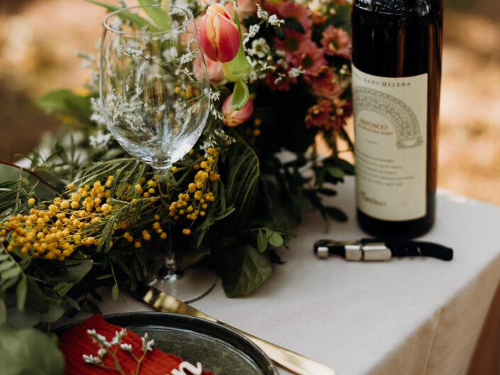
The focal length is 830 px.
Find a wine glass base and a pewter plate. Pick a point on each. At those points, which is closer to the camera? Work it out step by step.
Wine glass base: pixel (186, 283), depth: about 70.7 cm
Pewter plate: pixel (196, 342), depth: about 62.1 cm
Compare the depths: 62.1 < 70.7
Closer to the camera: pewter plate
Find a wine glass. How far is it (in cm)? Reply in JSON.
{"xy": [157, 104], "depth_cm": 63.1}
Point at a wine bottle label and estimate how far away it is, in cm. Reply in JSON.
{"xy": [391, 145], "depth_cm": 70.4}
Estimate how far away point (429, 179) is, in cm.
73.1
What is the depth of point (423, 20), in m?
0.666
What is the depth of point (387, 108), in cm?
68.9
